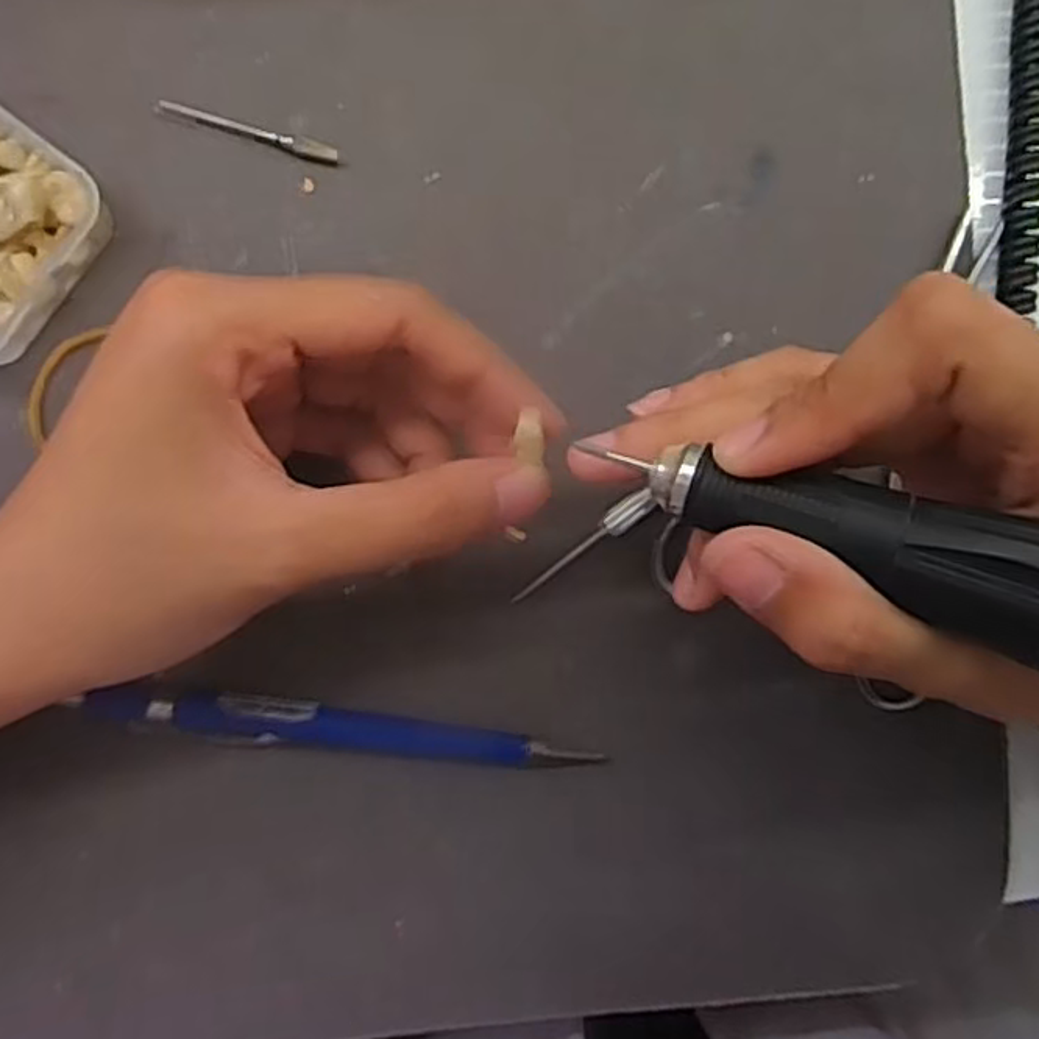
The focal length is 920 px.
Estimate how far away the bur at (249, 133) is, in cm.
24.3
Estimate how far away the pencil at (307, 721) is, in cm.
23.6
